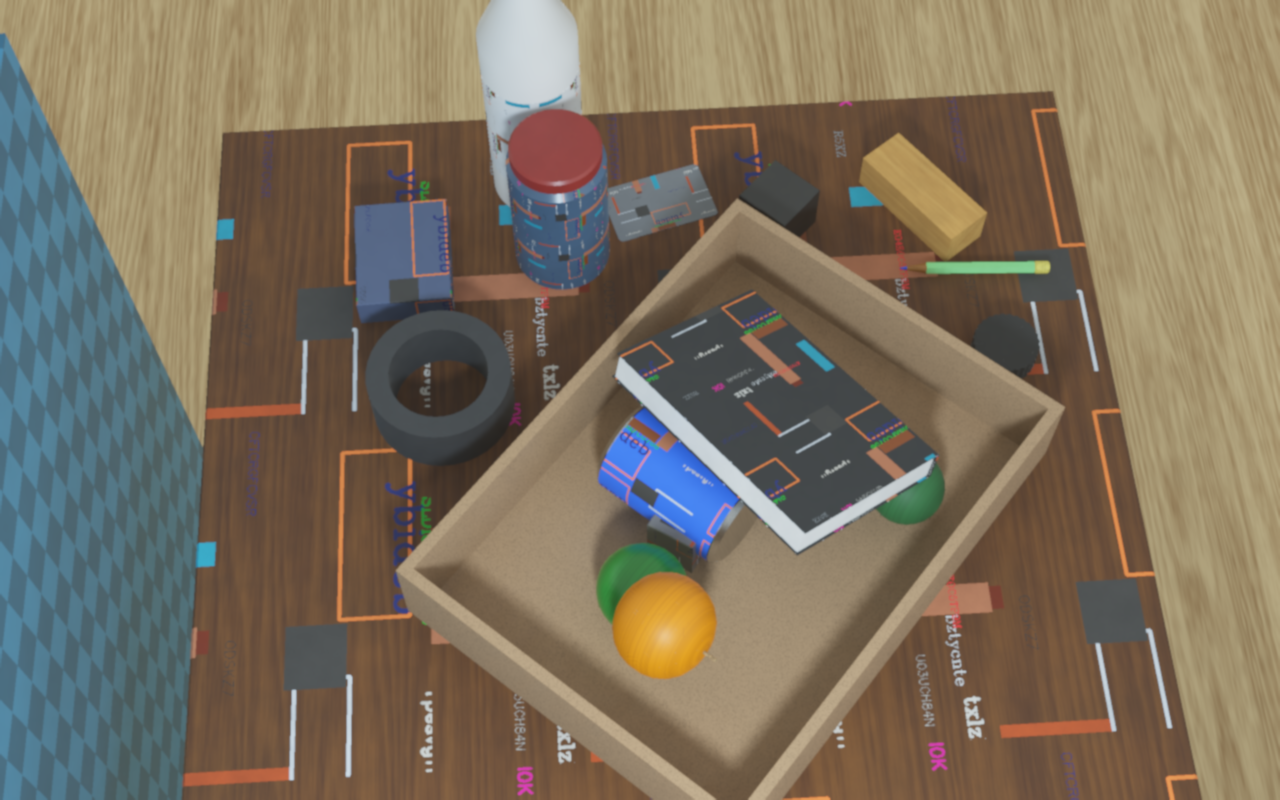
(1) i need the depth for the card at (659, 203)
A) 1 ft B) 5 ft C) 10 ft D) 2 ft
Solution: B
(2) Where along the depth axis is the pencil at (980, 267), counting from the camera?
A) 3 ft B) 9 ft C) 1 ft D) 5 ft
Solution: D
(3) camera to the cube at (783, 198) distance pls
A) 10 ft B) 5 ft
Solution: B
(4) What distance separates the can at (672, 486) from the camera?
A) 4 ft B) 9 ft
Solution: A
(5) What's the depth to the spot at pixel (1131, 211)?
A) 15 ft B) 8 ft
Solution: B
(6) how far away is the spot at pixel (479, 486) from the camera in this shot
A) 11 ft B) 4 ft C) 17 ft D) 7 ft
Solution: B
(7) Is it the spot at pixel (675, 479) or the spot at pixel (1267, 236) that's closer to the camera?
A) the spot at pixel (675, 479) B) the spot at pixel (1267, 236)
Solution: A
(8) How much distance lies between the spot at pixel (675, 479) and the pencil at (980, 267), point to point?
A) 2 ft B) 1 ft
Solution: B
